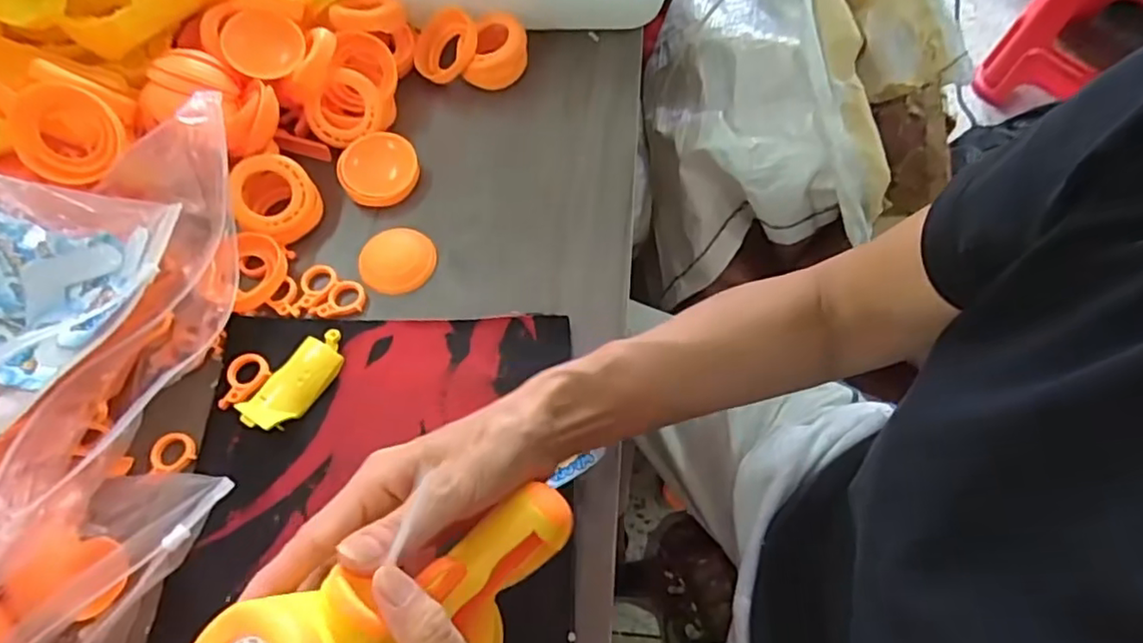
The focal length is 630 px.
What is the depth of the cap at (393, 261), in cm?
45.5
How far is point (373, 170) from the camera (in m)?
0.47
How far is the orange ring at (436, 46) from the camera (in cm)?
52.4
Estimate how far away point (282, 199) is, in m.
0.45
